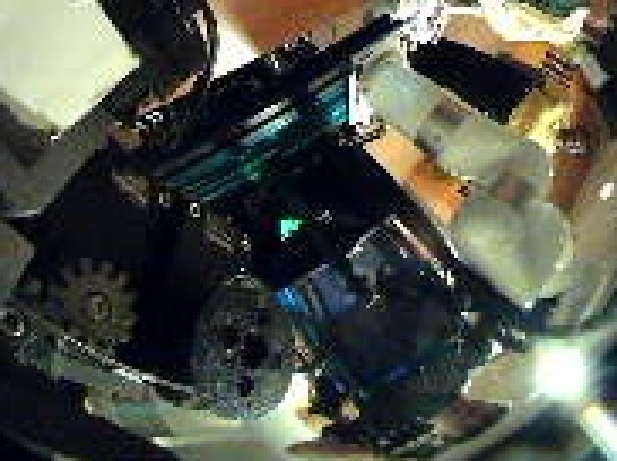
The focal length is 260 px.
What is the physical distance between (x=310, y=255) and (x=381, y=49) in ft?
1.10

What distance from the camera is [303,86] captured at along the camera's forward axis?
1.003 ft

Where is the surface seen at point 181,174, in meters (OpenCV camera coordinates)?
(-0.166, -0.060, 0.328)

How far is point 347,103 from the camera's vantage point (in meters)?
0.40

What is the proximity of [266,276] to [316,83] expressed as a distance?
308 mm

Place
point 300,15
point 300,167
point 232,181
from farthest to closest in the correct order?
1. point 300,167
2. point 232,181
3. point 300,15

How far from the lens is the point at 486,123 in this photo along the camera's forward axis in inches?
11.87

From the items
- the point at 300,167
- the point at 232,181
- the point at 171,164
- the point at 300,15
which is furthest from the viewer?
the point at 300,167

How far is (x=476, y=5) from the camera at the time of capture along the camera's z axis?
0.66 m

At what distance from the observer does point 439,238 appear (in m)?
0.31

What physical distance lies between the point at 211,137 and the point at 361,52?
24.0cm

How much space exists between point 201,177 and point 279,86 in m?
0.17

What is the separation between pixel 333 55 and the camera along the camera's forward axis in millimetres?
305

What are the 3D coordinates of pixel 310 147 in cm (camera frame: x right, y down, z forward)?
(0.4, -13.9, 44.7)

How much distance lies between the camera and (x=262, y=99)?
30.0cm

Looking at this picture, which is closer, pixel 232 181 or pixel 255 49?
pixel 255 49

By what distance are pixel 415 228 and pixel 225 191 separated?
27.9cm

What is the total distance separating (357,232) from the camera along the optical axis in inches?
17.02

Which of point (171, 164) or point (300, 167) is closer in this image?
point (171, 164)

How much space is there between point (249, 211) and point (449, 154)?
359 millimetres

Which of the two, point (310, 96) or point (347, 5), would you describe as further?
point (310, 96)

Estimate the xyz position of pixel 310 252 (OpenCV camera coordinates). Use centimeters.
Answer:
(0.3, 3.5, 45.3)

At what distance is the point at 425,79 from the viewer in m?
0.33
